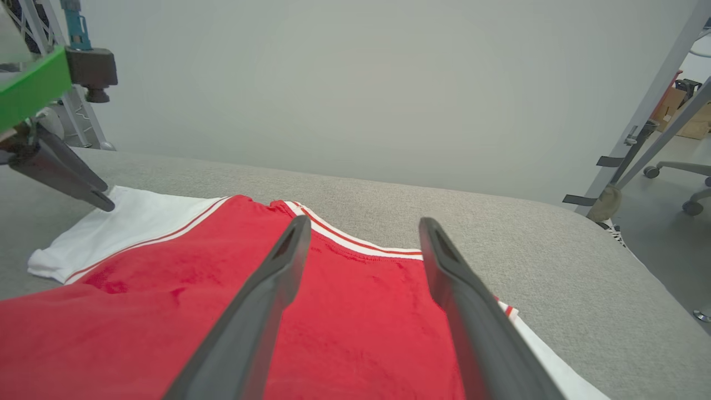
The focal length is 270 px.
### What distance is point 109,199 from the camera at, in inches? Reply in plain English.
The depth of point 109,199 is 10.9 inches.

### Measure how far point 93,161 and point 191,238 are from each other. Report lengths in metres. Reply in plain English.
The estimated distance from point 191,238 to point 93,161 is 0.254 metres.

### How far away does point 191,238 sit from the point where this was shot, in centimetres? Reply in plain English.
Along the camera's viewing axis, point 191,238 is 23.4 centimetres out.

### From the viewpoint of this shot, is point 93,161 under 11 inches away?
no

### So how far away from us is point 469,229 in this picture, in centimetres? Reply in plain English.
Point 469,229 appears at a camera distance of 30.2 centimetres.

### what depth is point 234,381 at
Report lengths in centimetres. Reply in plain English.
The range from the camera to point 234,381 is 5.5 centimetres.

